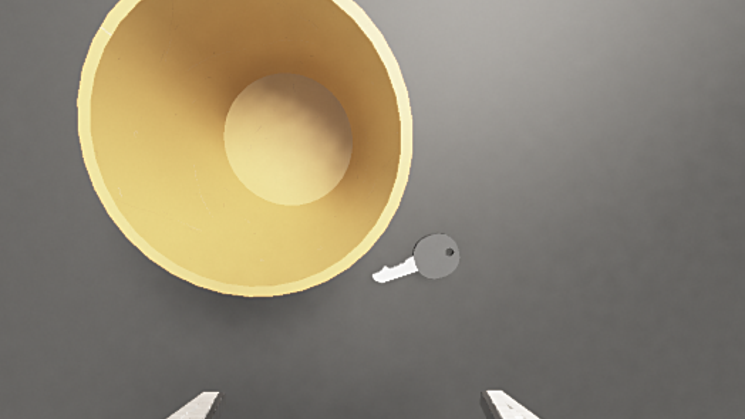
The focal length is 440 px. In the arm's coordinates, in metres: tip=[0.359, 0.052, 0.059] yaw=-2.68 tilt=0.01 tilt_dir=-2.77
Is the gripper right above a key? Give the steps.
Key: at (425, 259)
Where the gripper would land: (353, 284)
Offset right in the image ≈ 0.034 m
Offset up in the image ≈ 0.014 m
Image right, in the arm's axes = (cos(yaw), sin(yaw)) = (cos(-2.68), sin(-2.68)) = (-0.895, -0.445)
Image up, in the arm's axes = (-sin(yaw), cos(yaw)) = (0.445, -0.895)
Move = offset right · image right + offset up · image up = 0.034 · (-0.895, -0.445) + 0.014 · (0.445, -0.895) = (-0.024, -0.028) m
New position = tip + move = (0.359, 0.052) + (-0.024, -0.028) = (0.335, 0.024) m
Length of the move = √((-0.024)² + (-0.028)²) = 0.037 m
Lined up (within 0.02 m)? 0.037 ≥ 0.02, so no
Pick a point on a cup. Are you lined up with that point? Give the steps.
Cup: at (245, 124)
Where the gripper would land: (353, 284)
Offset right in the image ≈ -0.046 m
Offset up in the image ≈ 0.073 m
Image right, in the arm's axes = (cos(yaw), sin(yaw)) = (cos(-2.68), sin(-2.68)) = (-0.895, -0.445)
Image up, in the arm's axes = (-sin(yaw), cos(yaw)) = (0.445, -0.895)
Move = offset right · image right + offset up · image up = -0.046 · (-0.895, -0.445) + 0.073 · (0.445, -0.895) = (0.074, -0.045) m
New position = tip + move = (0.359, 0.052) + (0.074, -0.045) = (0.433, 0.007) m
Length of the move = √(0.074² + (-0.045)²) = 0.087 m
Lined up (within 0.02 m)? 0.087 ≥ 0.02, so no
